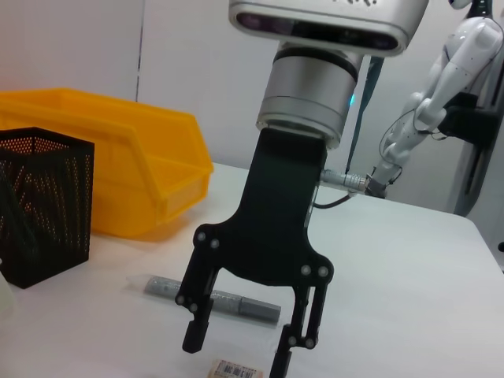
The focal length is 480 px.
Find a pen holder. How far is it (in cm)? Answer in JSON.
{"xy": [39, 205], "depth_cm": 37.2}
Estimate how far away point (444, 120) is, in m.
1.91
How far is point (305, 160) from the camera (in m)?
0.26
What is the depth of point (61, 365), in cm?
30.4
